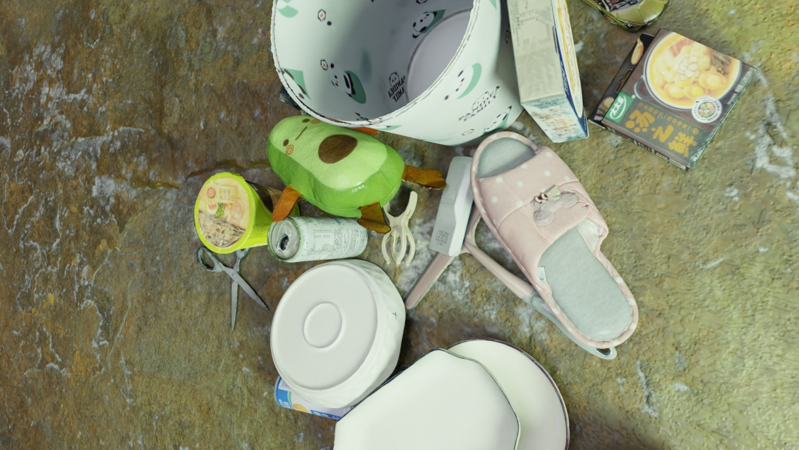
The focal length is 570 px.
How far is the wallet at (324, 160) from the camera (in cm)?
83.7
